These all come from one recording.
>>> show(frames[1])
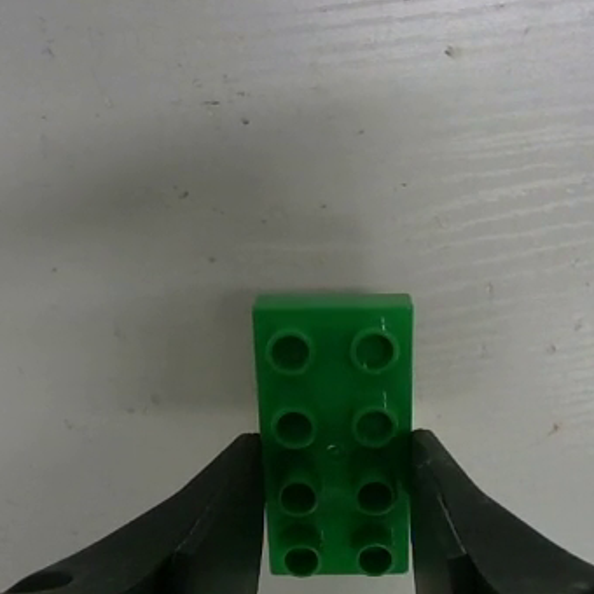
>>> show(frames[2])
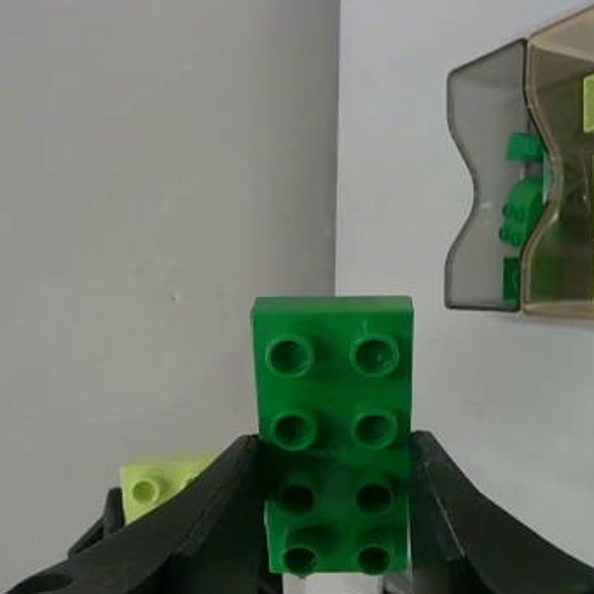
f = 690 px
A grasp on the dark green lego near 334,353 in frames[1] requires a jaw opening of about 1.2 inches.
